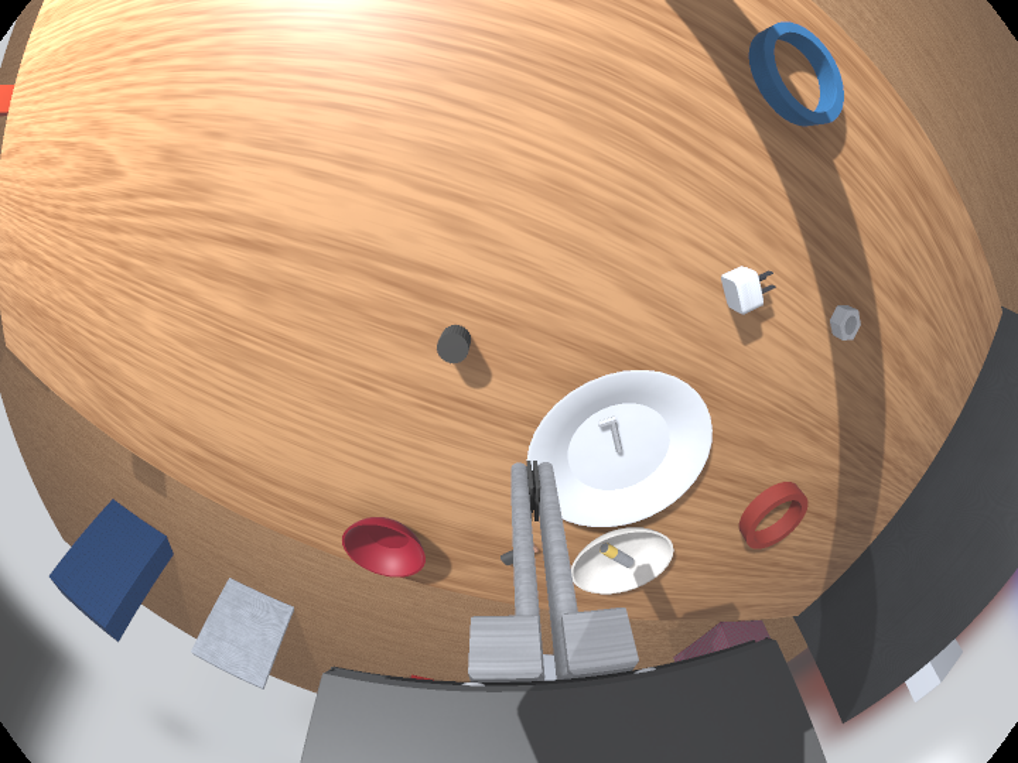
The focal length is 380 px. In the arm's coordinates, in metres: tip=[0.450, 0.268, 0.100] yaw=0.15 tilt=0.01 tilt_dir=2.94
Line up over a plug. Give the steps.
Plug: at (744, 288)
Spot straight below the gripper: (518, 336)
Error right in the picture ~ 0.177 m
Error up in the picture ~ 0.052 m
Picture right, in the arm's axes = (cos(yaw), sin(yaw)) = (cos(0.15), sin(0.15)) = (0.989, 0.149)
Picture up, in the arm's axes = (-sin(yaw), cos(yaw)) = (-0.149, 0.989)
Move = error right * picture right + error up * picture up = 0.177 * (0.989, 0.149) + 0.052 * (-0.149, 0.989) = (0.167, 0.078) m
New position = tip + move = (0.450, 0.268) + (0.167, 0.078) = (0.617, 0.346) m
Length of the move = sqrt(0.167**2 + 0.078**2) = 0.184 m
Already lined up (within 0.02 m)? 0.184 >= 0.02, so no
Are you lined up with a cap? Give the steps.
Cap: at (454, 344)
Spot straight below the gripper: (518, 336)
Error right in the picture ~ -0.047 m
Error up in the picture ~ 0.002 m
Picture right, in the arm's axes = (cos(yaw), sin(yaw)) = (cos(0.15), sin(0.15)) = (0.989, 0.149)
Picture up, in the arm's axes = (-sin(yaw), cos(yaw)) = (-0.149, 0.989)
Move = error right * picture right + error up * picture up = -0.047 * (0.989, 0.149) + 0.002 * (-0.149, 0.989) = (-0.047, -0.005) m
New position = tip + move = (0.450, 0.268) + (-0.047, -0.005) = (0.403, 0.263) m
Length of the move = sqrt((-0.047)**2 + (-0.005)**2) = 0.047 m
Lined up (within 0.02 m)? 0.047 >= 0.02, so no
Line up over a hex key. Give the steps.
Hex key: at (614, 431)
Spot straight below the gripper: (518, 336)
Error right in the picture ~ 0.085 m
Error up in the picture ~ -0.085 m
Picture right, in the arm's axes = (cos(yaw), sin(yaw)) = (cos(0.15), sin(0.15)) = (0.989, 0.149)
Picture up, in the arm's axes = (-sin(yaw), cos(yaw)) = (-0.149, 0.989)
Move = error right * picture right + error up * picture up = 0.085 * (0.989, 0.149) + (-0.085) * (-0.149, 0.989) = (0.097, -0.071) m
New position = tip + move = (0.450, 0.268) + (0.097, -0.071) = (0.547, 0.197) m
Length of the move = sqrt(0.097**2 + (-0.071)**2) = 0.120 m
Already lined up (within 0.02 m)? 0.120 >= 0.02, so no
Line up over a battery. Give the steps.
Battery: at (617, 554)
Spot straight below the gripper: (518, 336)
Error right in the picture ~ 0.115 m
Error up in the picture ~ -0.251 m
Picture right, in the arm's axes = (cos(yaw), sin(yaw)) = (cos(0.15), sin(0.15)) = (0.989, 0.149)
Picture up, in the arm's axes = (-sin(yaw), cos(yaw)) = (-0.149, 0.989)
Move = error right * picture right + error up * picture up = 0.115 * (0.989, 0.149) + (-0.251) * (-0.149, 0.989) = (0.151, -0.231) m
New position = tip + move = (0.450, 0.268) + (0.151, -0.231) = (0.601, 0.037) m
Length of the move = sqrt(0.151**2 + (-0.231)**2) = 0.276 m
Already lined up (within 0.02 m)? 0.276 >= 0.02, so no
